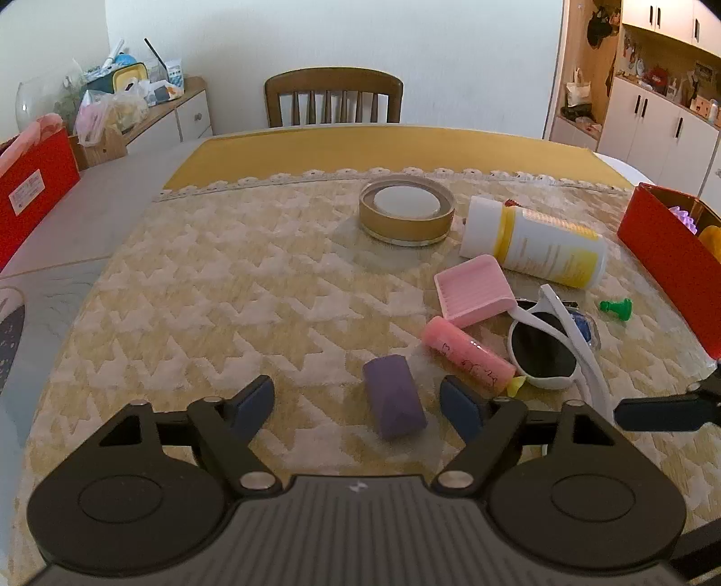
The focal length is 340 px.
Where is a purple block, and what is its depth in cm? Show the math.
Position in the image: (391, 389)
Opposite edges: (370, 402), (416, 388)
Apparent size = √((416 − 370)² + (402 − 388)²) = 48 px
True size ≈ 2.2 cm
Depth = focal length × true size / apparent size = 340 × 2.2 / 48 = 15.6 cm
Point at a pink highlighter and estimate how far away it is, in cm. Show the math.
Position in the image: (484, 365)
Opposite edges: (463, 370), (481, 345)
Apparent size = √((481 − 463)² + (370 − 345)²) = 31 px
True size ≈ 1.5 cm
Depth = focal length × true size / apparent size = 340 × 1.5 / 31 = 16.5 cm
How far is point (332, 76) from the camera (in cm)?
86.6
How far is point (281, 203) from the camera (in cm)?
29.0
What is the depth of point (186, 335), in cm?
18.5
